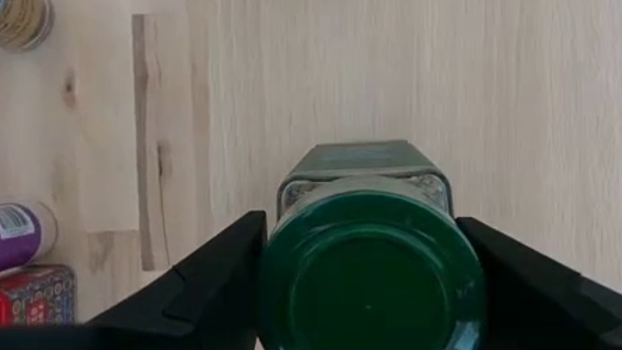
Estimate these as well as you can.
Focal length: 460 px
**how far away is the green-lidded jar at (x=370, y=287) from the camera in this shot**
0.083m

**how far away is the spot at pixel (x=93, y=98) from the camera in this shot**
0.348m

**how far away is the spot at pixel (x=496, y=241) from the camera in this shot**
0.090m

**how far away is the spot at pixel (x=594, y=121) from the camera in this shot**
0.197m

**how far away is the spot at pixel (x=314, y=81) from the camera in this shot**
0.199m

**how far away is the spot at pixel (x=56, y=41) from the camera in this shot**
0.348m

